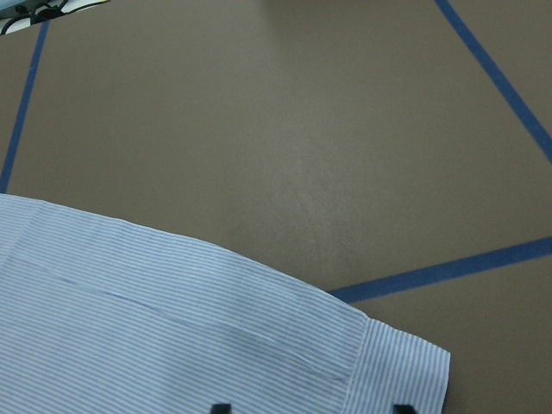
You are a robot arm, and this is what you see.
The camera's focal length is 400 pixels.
Operator: Estimate the camera's range to the spot at x=232, y=87.
Robot: approx. 33.8 cm
Operator: What's the z-distance of the spot at x=223, y=289 from the camera?
Robot: approx. 24.2 cm
Operator: Estimate, in the real 3D scene, the distance from the spot at x=184, y=82 to the spot at x=409, y=137.
Robot: approx. 20.0 cm
Operator: Now find how far the spot at x=193, y=70 is from the spot at x=508, y=303.
Robot: approx. 30.2 cm
Operator: Please tell me whether the spot at x=287, y=367 or the spot at x=193, y=70 is farther from the camera.
Robot: the spot at x=193, y=70
